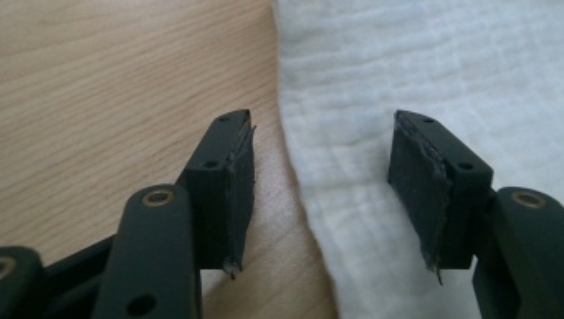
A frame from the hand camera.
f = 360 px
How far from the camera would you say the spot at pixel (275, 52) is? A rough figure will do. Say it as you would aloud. Thirteen centimetres
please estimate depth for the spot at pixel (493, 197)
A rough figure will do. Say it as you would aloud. Seven centimetres
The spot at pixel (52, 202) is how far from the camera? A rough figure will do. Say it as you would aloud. Eleven centimetres
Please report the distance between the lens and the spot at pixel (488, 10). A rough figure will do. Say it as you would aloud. Fourteen centimetres
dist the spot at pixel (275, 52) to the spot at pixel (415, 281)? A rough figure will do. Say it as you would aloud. Nine centimetres
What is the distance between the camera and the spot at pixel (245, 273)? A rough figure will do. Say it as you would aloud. Ten centimetres
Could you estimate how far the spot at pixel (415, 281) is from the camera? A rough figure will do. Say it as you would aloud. Nine centimetres
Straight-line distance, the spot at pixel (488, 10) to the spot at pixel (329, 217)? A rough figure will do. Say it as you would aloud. Eleven centimetres
